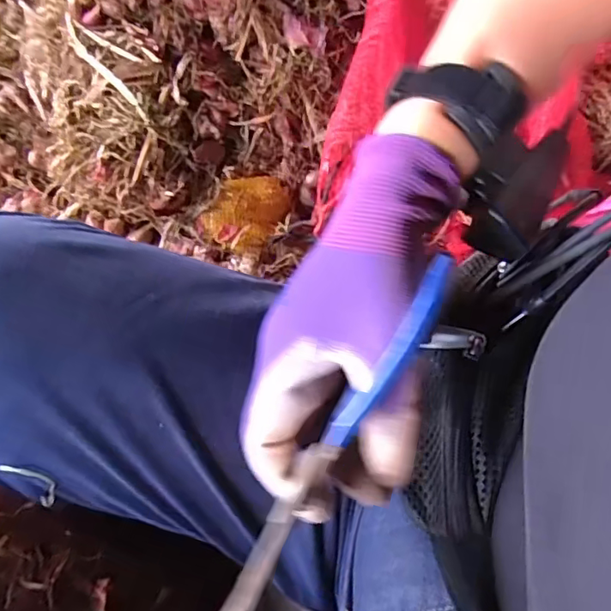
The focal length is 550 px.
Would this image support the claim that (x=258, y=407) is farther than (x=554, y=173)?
No

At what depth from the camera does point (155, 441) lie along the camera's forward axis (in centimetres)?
31.5

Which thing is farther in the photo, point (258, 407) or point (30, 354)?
point (30, 354)

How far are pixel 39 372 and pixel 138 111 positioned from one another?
0.471m

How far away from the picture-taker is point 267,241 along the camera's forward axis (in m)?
0.733

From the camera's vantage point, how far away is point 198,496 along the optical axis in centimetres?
33.4

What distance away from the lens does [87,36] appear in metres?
0.681

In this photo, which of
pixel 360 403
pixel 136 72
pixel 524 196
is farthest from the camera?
pixel 136 72

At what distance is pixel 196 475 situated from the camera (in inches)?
12.84

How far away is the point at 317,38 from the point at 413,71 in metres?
0.503

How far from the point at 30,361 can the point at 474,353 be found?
0.222 meters

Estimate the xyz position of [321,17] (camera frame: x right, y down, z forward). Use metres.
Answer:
(0.020, -0.366, 0.705)

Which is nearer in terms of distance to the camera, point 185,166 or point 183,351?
point 183,351

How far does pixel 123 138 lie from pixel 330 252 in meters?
0.533

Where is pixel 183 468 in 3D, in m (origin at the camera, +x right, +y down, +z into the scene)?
(-0.071, 0.095, 0.323)

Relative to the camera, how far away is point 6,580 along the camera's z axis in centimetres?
39.1

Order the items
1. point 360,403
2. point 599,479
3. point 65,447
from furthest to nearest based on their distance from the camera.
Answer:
point 65,447
point 360,403
point 599,479

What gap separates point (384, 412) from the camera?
21.7 centimetres

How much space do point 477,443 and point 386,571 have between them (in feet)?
0.298

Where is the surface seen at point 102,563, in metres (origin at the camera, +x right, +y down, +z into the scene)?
(-0.143, 0.182, 0.392)

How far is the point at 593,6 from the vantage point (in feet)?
0.818

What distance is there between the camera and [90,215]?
2.463 feet

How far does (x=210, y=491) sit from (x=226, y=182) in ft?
1.555
